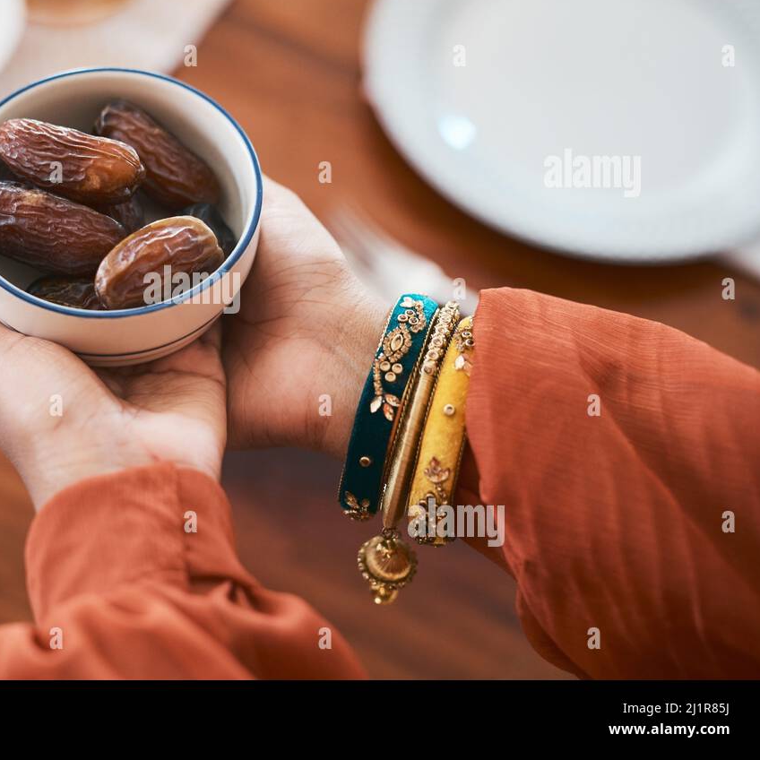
dist the white ceramic bowl seen at (82, 113) to the teal embroidered bangle seen at (382, 405): 0.135 metres
dist the bangle seen at (388, 545) to the bowl of dates seen at (108, 211): 0.145 metres
dist the spot at pixel (315, 316) to the spot at pixel (674, 62): 0.248 metres
dist the spot at pixel (225, 69) to the spot at pixel (310, 579): 0.234 metres
the bangle seen at (388, 545) camera range: 0.488 metres
sensor-to-bowl of dates seen at (108, 211) distance: 0.469 metres
